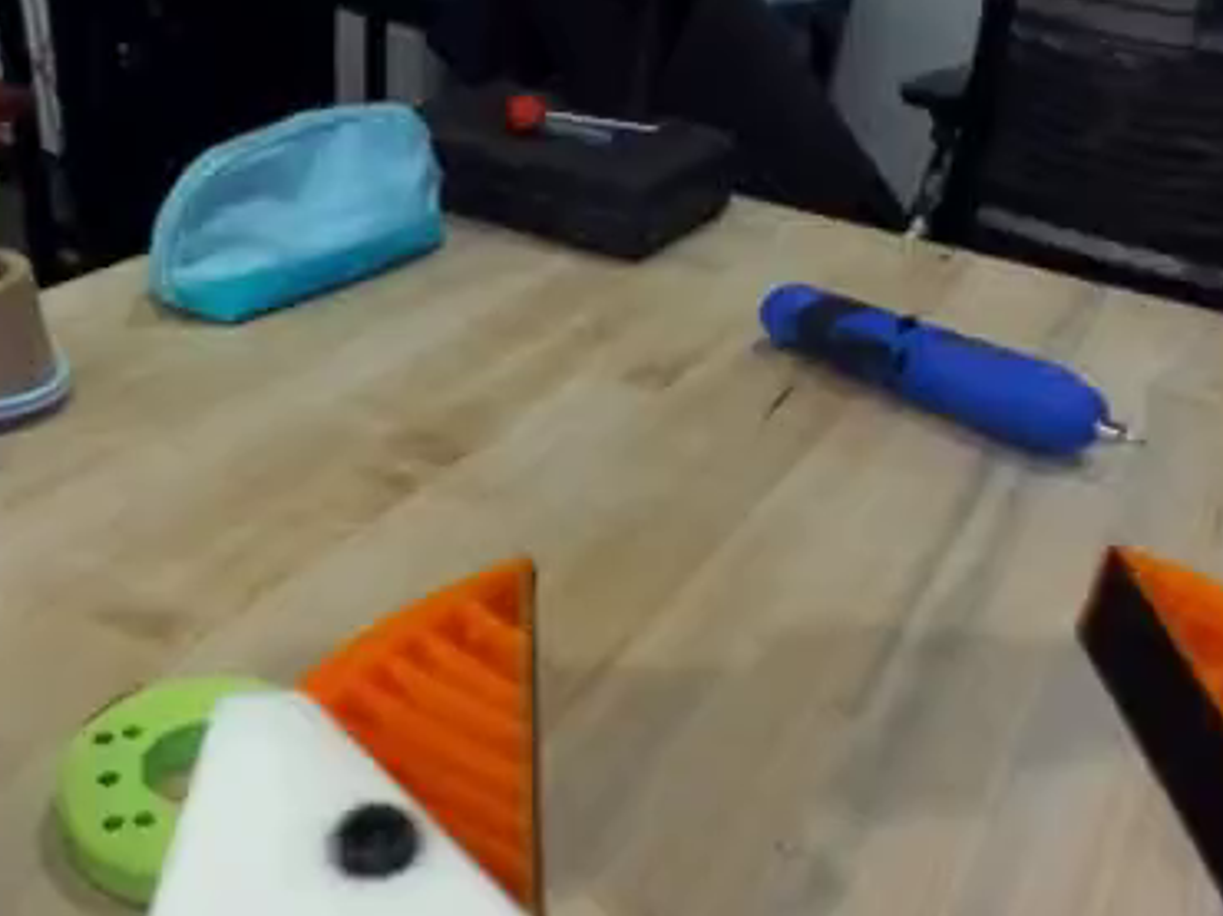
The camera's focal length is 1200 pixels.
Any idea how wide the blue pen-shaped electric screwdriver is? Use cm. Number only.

4.3

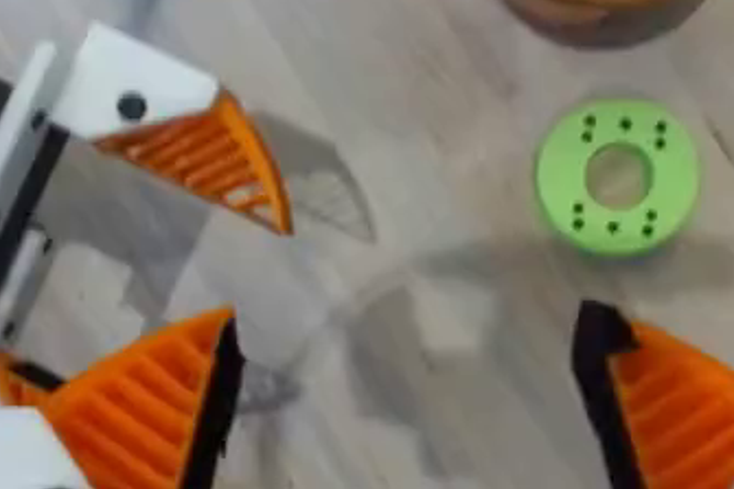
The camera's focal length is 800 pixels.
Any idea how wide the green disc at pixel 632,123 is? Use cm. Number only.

8.8

